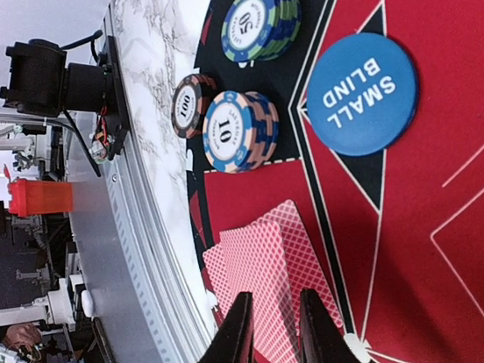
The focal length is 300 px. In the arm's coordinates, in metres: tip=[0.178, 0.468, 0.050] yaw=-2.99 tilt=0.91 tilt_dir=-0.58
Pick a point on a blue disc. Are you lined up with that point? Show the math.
Blue disc: at (363, 90)
Spot straight below the gripper: (333, 278)
Error right in the image ≈ 0.018 m
Error up in the image ≈ 0.074 m
Image right, in the arm's axes = (cos(yaw), sin(yaw)) = (cos(-2.99), sin(-2.99)) = (-0.989, -0.151)
Image up, in the arm's axes = (-sin(yaw), cos(yaw)) = (0.151, -0.989)
Move = error right · image right + error up · image up = 0.018 · (-0.989, -0.151) + 0.074 · (0.151, -0.989) = (-0.007, -0.076) m
New position = tip + move = (0.178, 0.468) + (-0.007, -0.076) = (0.171, 0.392) m
Length of the move = √((-0.007)² + (-0.076)²) = 0.076 m
Lined up (within 0.02 m)? 0.076 ≥ 0.02, so no
